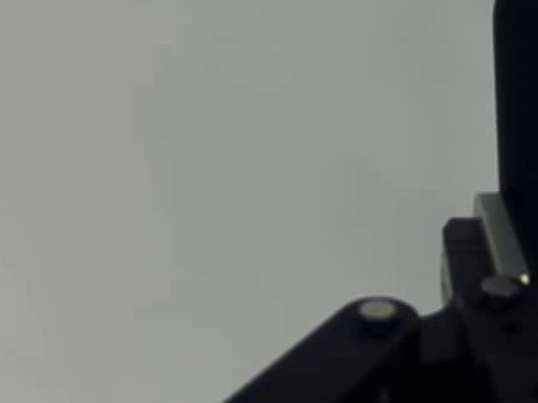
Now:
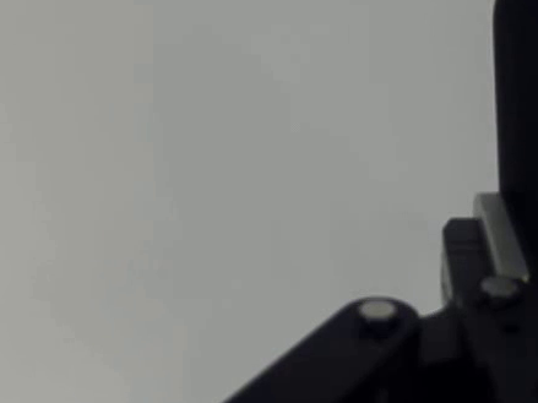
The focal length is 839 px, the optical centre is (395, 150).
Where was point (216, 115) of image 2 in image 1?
[107, 141]
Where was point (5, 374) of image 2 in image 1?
out of view
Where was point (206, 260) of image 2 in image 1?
[134, 285]
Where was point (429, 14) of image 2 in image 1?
out of view
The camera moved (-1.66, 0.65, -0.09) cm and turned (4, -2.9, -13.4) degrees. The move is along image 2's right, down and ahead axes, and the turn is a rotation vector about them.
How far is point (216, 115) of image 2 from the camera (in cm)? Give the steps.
Match in image 1: (107, 141)
Lens distortion: small
Corrected for the turn = (107, 141) rotated by (-4, 2.9, 13.4) degrees = (157, 138)
Shift in x = 157 - 216 = -59 px
Pixels from centre = 157 - 395 = -238 px
Depth = (focal length * move right - pixels from centre * move ahead) / shift = (839 * (-1.66) - (-238) * (-0.09)) / (-59) = (-1392.74 - 21.42) / (-59) = -1414.16 / (-59) = 24.0 cm
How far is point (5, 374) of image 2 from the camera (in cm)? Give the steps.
Match in image 1: out of view, so can't triangulate
Depth: about 24.3 cm
